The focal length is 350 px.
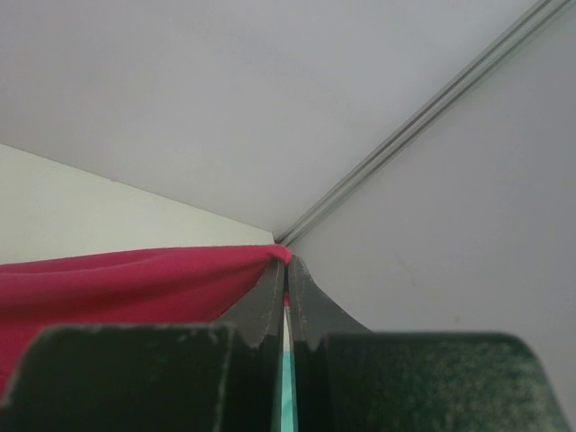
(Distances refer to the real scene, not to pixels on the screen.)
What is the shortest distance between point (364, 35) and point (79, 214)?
1.892ft

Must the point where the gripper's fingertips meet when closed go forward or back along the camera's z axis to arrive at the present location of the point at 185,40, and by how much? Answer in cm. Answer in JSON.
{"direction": "forward", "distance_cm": 37.4}

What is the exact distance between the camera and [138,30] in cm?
50.1

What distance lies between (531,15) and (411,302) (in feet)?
1.750

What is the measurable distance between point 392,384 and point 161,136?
682 millimetres

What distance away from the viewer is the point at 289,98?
24.96 inches

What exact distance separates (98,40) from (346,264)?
0.598 metres

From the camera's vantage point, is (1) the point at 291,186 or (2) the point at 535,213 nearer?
(2) the point at 535,213

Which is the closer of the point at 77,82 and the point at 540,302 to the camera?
the point at 540,302

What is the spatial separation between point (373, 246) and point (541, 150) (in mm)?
328

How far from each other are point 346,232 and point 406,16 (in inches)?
17.08

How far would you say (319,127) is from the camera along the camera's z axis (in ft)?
2.289

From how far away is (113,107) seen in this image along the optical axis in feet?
1.917

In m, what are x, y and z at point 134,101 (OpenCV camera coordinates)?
(-0.258, -0.199, 0.583)

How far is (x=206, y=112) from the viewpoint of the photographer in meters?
0.625

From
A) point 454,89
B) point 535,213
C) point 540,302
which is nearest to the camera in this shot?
point 540,302

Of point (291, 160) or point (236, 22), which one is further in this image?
point (291, 160)

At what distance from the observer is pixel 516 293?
493mm

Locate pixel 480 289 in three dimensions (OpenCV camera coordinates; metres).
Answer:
(0.293, 0.106, 0.534)

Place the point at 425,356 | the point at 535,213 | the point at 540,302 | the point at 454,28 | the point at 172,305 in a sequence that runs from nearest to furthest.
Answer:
the point at 425,356 → the point at 172,305 → the point at 540,302 → the point at 535,213 → the point at 454,28

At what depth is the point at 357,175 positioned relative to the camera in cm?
80.4

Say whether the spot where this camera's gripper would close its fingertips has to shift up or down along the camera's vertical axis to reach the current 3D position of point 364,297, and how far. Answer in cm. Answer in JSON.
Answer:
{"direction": "down", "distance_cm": 13.6}

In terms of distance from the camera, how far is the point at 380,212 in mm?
740

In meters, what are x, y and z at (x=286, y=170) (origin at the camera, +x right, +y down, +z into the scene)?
(-0.005, -0.110, 0.773)

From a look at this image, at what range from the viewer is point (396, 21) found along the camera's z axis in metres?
0.562

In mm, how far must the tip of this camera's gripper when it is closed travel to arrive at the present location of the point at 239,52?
499

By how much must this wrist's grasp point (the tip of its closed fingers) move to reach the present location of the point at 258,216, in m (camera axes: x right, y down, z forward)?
(-0.074, -0.028, 0.728)
